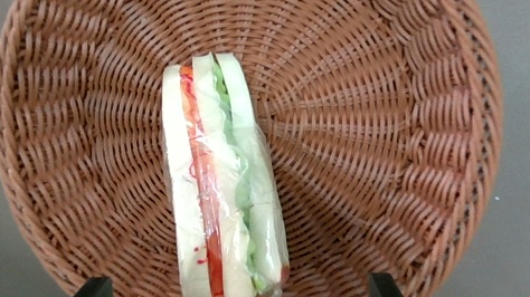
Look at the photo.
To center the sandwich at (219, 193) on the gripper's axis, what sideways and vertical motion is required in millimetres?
left: 12, then up: 11
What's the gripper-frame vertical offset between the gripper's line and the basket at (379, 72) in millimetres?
up: 65
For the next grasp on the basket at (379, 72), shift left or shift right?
right
